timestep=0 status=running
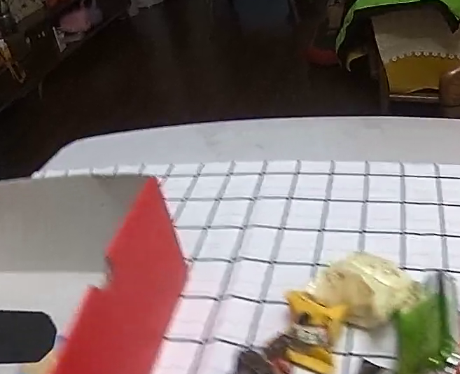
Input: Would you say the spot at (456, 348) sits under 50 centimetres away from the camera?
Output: Yes.
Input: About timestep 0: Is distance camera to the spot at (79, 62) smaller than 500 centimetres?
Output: Yes.
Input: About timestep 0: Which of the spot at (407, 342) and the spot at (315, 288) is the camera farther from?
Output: The spot at (315, 288).
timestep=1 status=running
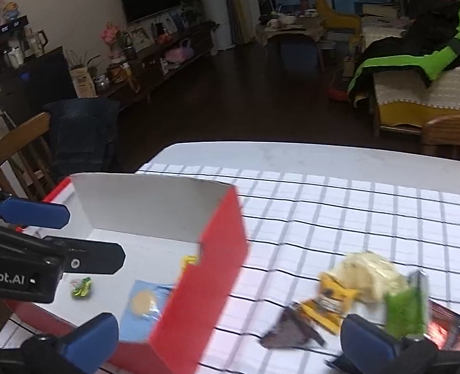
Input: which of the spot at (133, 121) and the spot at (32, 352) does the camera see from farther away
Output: The spot at (133, 121).
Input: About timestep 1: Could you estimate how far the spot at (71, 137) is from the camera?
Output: 119.6 centimetres.
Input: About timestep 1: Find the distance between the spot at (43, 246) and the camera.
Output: 13.6 centimetres.
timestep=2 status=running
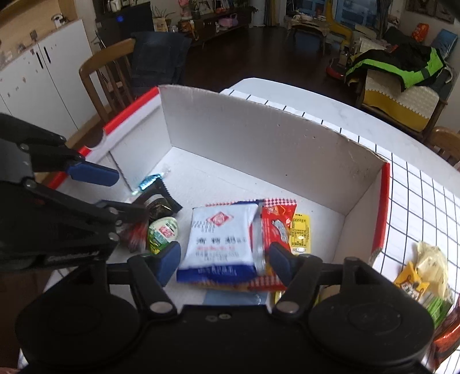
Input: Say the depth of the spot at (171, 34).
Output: 77.2 centimetres.
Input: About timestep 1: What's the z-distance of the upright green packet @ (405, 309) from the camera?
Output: 29.2 centimetres.
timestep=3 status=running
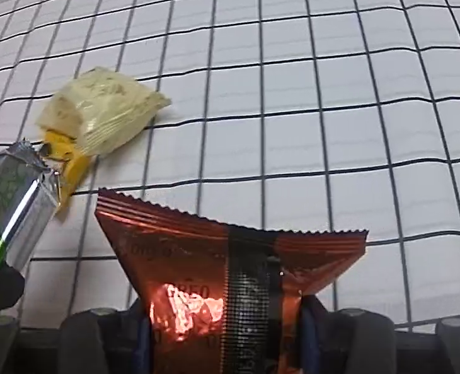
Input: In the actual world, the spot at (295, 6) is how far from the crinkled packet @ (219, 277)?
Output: 29.0 centimetres.
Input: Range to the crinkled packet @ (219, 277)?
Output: 12.0 centimetres.
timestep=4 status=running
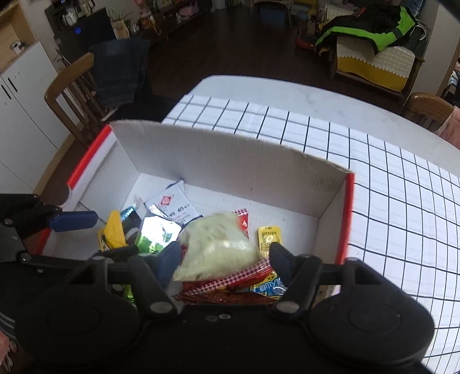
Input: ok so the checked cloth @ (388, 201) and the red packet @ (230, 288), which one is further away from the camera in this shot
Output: The checked cloth.
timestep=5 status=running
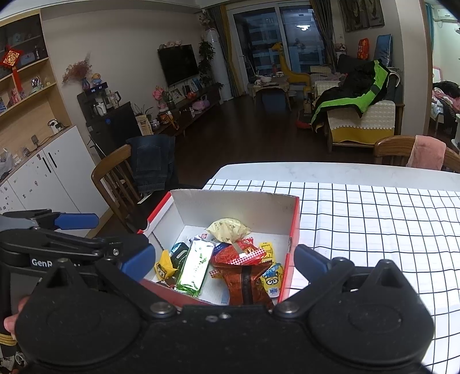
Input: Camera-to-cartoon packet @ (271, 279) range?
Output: 34.4 centimetres.
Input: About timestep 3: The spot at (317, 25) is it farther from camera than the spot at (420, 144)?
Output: Yes.
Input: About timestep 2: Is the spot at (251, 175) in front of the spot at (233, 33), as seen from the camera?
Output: Yes.
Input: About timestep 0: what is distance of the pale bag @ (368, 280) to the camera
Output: 36.2 centimetres.
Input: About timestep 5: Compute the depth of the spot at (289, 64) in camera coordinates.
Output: 386.6 centimetres.
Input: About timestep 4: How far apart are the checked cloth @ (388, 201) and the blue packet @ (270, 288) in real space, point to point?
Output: 22.3 centimetres.
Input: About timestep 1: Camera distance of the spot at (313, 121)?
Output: 233.2 centimetres.
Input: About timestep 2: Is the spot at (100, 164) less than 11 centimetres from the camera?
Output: No.
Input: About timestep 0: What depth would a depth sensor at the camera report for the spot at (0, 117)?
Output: 304.0 centimetres.
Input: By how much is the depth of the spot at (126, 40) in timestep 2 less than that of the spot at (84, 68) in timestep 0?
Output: 270.8 centimetres.
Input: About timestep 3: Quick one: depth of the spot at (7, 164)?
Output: 20.1 centimetres.
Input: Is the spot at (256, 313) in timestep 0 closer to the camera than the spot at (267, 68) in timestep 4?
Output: Yes.
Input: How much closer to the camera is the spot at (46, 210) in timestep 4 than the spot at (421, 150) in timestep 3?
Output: 13.2 centimetres.
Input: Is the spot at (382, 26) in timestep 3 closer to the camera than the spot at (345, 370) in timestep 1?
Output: No.
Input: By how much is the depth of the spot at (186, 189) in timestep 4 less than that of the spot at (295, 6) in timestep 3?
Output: 5.7 centimetres.
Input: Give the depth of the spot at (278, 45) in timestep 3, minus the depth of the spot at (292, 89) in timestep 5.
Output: -349.6 centimetres.
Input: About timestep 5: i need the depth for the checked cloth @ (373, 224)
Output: 38.3 centimetres.
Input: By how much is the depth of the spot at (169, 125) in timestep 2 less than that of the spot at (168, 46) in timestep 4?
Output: 186.4 centimetres.
